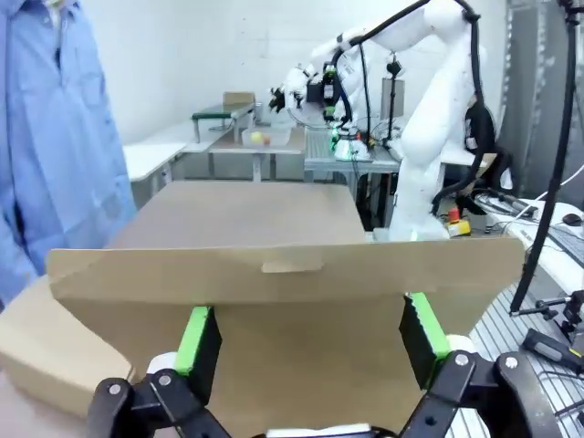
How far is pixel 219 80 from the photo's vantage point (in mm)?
3079

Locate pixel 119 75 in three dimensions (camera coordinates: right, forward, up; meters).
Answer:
(-1.344, 2.152, 1.155)

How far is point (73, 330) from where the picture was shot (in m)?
0.312

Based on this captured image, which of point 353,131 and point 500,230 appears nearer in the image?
point 500,230

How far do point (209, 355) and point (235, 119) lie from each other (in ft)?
6.451

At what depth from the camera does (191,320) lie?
0.395 feet

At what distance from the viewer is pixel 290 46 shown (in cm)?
288.9

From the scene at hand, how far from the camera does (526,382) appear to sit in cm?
7.2

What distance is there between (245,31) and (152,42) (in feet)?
3.001

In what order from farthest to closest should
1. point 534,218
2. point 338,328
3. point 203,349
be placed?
point 534,218 > point 338,328 > point 203,349

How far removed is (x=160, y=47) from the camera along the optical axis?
8.609 ft

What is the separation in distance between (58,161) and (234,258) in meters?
0.647

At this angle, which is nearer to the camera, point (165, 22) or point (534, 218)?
point (534, 218)

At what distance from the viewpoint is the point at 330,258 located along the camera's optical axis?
0.126m

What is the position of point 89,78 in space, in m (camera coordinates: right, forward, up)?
(-0.494, 0.649, 0.357)

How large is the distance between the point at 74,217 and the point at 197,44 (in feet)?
9.785

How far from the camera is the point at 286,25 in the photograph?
9.189ft

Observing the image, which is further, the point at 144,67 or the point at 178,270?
the point at 144,67

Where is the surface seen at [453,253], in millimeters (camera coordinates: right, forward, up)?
(69, 129, -13)

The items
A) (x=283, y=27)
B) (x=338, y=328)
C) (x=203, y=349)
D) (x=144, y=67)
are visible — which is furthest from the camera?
(x=283, y=27)

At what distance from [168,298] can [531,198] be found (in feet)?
11.594

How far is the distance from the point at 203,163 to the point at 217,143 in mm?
1005

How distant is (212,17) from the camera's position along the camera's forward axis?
2807mm
